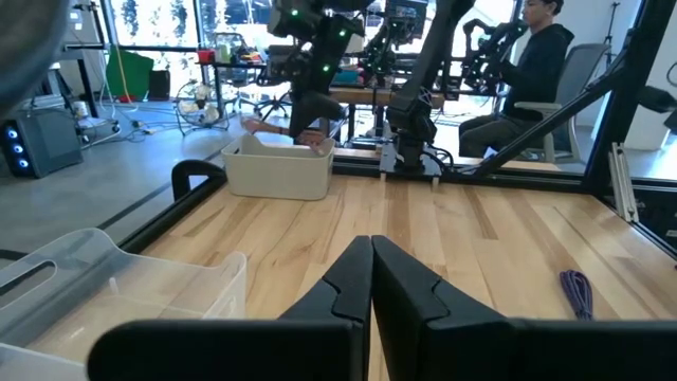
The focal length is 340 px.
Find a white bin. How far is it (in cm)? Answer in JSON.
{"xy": [273, 173], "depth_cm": 59.8}
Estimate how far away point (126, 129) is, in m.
3.73
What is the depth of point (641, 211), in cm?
66.3
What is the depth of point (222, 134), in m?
3.87
